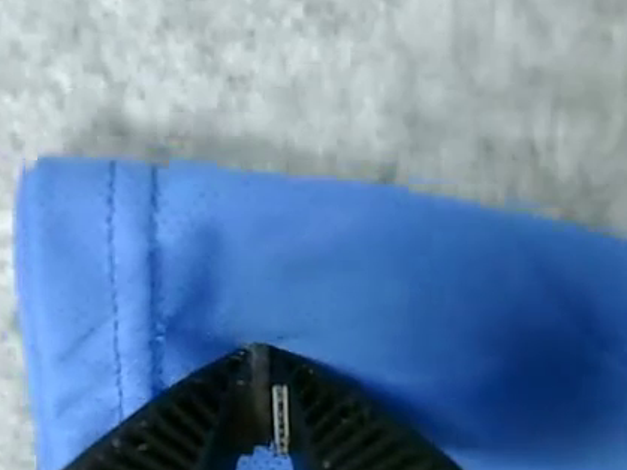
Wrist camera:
Give me the range from the camera to the stitched hem at pixel (132, 271). Use mm. Number only. 117
Estimate the camera's range to the surface at (400, 324). Use mm. Number only. 121
The surface at (391, 330) — depth? Use mm. Number only. 121
please estimate depth for the surface at (172, 210)
Use mm. Number only. 115
Please report the distance between the lens and the surface at (573, 419). Use mm. Number only. 127
Kindly provide the distance between the surface at (172, 210) and the stitched hem at pixel (132, 271). Use mm. Number only. 13
At what distance from the camera does the surface at (174, 395) appear? Use mm. Number only. 108
